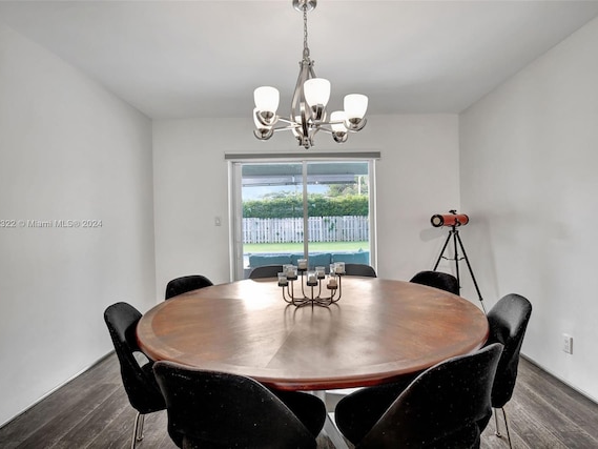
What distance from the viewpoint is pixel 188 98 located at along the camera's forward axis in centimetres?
321

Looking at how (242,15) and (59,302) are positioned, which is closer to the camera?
(242,15)

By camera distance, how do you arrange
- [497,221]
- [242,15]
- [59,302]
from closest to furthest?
[242,15] → [59,302] → [497,221]

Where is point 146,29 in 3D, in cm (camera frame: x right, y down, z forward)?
(-94, -120, 207)

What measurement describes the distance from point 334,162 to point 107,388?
3.04 m

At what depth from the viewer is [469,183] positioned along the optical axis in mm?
3622

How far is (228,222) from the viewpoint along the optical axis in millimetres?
3862

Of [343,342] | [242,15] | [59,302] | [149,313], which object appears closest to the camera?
[343,342]

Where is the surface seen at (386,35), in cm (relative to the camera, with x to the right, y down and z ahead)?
(57, -123, 214)

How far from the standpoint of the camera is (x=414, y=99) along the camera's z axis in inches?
131

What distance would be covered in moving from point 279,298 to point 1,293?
1.63 meters

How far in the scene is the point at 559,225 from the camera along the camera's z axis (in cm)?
232

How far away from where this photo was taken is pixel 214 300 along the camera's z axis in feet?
6.13

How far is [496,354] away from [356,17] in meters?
1.90

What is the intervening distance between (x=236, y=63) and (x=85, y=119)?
4.37 ft

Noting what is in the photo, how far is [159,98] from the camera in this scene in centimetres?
320

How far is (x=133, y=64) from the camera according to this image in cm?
253

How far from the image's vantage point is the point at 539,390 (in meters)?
2.21

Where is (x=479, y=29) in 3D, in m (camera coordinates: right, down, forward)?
(1.15, -1.24, 2.09)

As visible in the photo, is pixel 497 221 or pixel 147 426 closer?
pixel 147 426

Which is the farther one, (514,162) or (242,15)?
(514,162)

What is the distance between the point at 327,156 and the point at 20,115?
8.87ft

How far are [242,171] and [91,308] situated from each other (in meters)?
2.09
